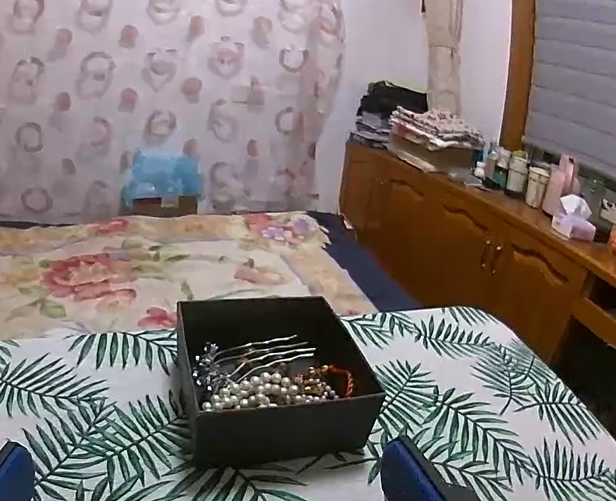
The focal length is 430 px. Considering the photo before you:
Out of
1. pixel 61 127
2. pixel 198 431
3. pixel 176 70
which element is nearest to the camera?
pixel 198 431

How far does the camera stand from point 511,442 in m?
0.327

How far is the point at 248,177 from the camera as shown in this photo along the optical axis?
2.192m

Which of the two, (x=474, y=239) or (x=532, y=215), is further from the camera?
(x=474, y=239)

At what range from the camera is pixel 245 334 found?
0.358 m

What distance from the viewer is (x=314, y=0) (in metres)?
1.981

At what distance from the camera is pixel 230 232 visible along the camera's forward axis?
55.77 inches

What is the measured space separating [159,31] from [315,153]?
1.026 m

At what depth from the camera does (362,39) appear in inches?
85.25

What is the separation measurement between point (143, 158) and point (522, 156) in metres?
1.770

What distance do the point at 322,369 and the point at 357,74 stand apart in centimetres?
218.5

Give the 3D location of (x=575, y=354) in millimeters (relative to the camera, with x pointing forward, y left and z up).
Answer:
(1246, -934, -293)

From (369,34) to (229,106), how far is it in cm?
89.3

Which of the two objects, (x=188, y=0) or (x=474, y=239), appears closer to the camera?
(x=474, y=239)

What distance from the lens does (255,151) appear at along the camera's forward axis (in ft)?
7.089

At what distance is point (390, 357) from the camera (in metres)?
0.412

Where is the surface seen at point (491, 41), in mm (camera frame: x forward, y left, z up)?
(1836, -952, 1041)

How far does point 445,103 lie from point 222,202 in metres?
1.267

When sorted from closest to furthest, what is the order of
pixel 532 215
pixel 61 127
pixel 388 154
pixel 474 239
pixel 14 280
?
pixel 14 280 → pixel 532 215 → pixel 474 239 → pixel 61 127 → pixel 388 154

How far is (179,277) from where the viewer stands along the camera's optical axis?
3.609 ft

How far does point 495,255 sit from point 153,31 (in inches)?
67.89

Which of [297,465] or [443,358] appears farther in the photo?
[443,358]

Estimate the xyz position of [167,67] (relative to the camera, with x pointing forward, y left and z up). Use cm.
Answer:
(186.3, 61.5, 89.1)
